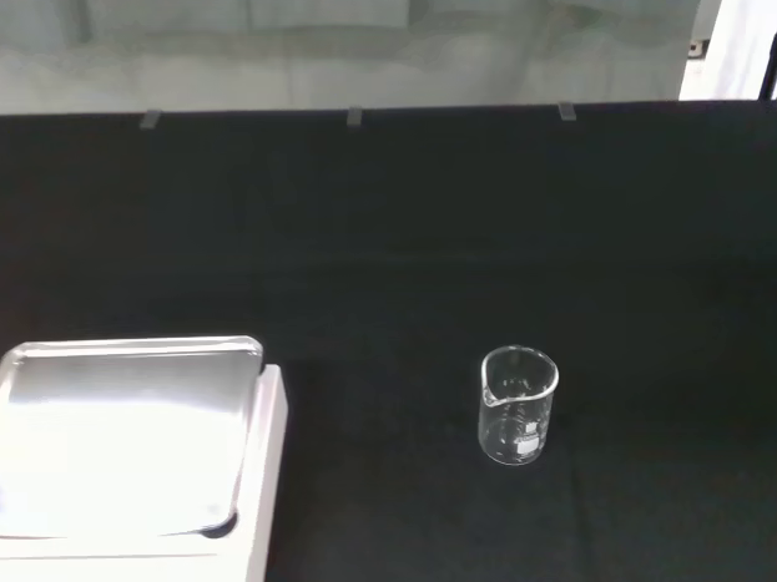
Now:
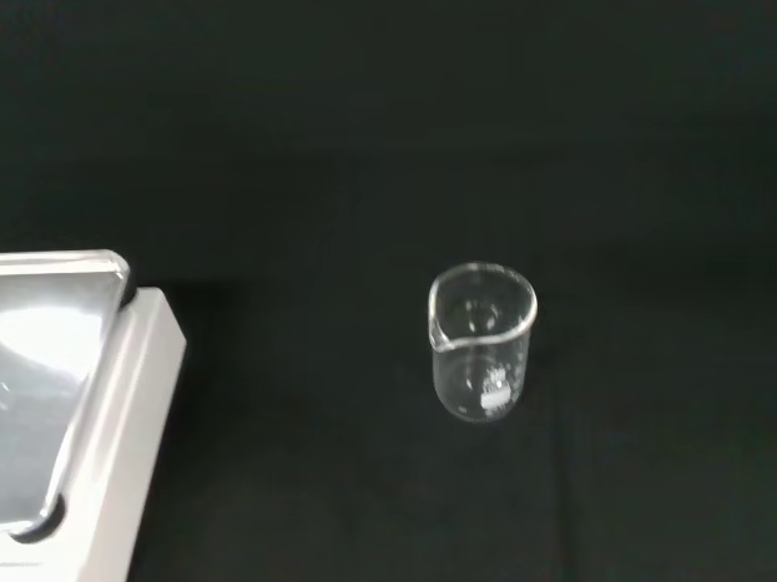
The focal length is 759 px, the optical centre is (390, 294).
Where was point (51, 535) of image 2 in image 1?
[227, 535]
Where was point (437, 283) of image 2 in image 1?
[486, 358]
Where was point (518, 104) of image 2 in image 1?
[524, 228]
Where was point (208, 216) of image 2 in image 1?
[291, 313]
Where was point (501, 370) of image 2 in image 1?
[533, 422]
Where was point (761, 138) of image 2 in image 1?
[712, 258]
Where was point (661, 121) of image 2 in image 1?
[635, 243]
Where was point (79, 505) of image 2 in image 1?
[243, 514]
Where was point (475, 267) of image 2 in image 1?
[514, 348]
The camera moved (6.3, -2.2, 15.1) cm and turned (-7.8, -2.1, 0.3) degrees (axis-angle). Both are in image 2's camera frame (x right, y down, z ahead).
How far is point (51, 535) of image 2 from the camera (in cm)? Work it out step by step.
Same point in image 1: (227, 535)
Lens distortion: small
With the camera's turn undone = (227, 535) rotated by (7.8, 2.1, -0.3) degrees = (262, 425)
Shift in x = 262 − 51 = 211 px
Pixels from centre = 262 − 390 = -128 px
Depth = (focal length × move right − pixels from centre × move ahead) ÷ shift = (759 × 6.3 − (-128) × 15.1) ÷ 211 = (4781.7 − (-1932.8)) ÷ 211 = 6714.5 ÷ 211 = 31.8 cm
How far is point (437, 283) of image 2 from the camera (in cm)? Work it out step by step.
Same point in image 1: (486, 358)
Lens distortion: small
With the camera's turn undone = (486, 358) rotated by (7.8, 2.1, -0.3) degrees = (514, 254)
Shift in x = 514 − 437 = 77 px
Pixels from centre = 514 − 390 = 124 px
Depth = (focal length × move right − pixels from centre × move ahead) ÷ shift = (759 × 6.3 − 124 × 15.1) ÷ 77 = (4781.7 − 1872.4) ÷ 77 = 2909.3 ÷ 77 = 37.8 cm
